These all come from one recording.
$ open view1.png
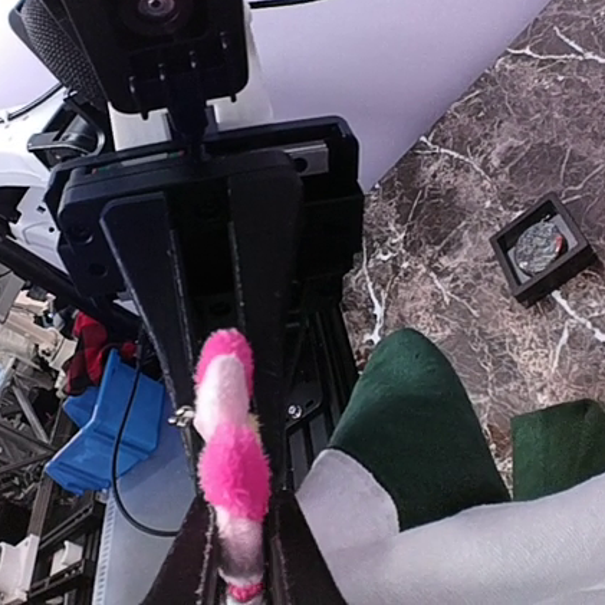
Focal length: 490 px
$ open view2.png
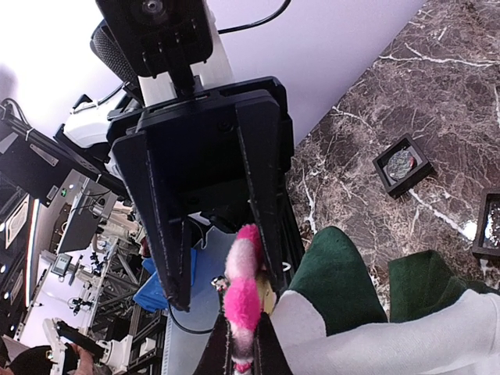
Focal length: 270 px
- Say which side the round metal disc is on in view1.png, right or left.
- Right.
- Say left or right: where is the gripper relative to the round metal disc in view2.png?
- Left.
